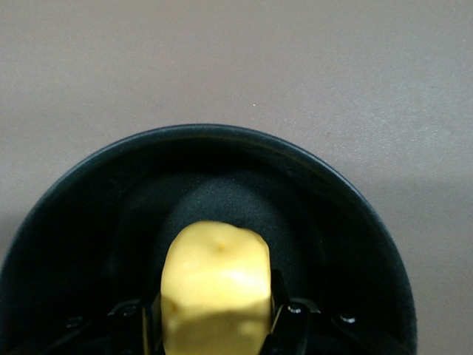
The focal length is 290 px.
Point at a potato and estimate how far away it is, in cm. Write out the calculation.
Location: (216, 280)
Endpoints: (161, 288), (270, 288)
Size in the image = 270 − 161 = 109 px
Physical size ≈ 5.0 cm
Distance from the camera = focal length × physical size / size in the image = 290 × 5.0 / 109 = 13.3 cm
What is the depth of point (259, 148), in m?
0.115
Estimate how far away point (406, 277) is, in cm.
11.2
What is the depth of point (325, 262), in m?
0.188
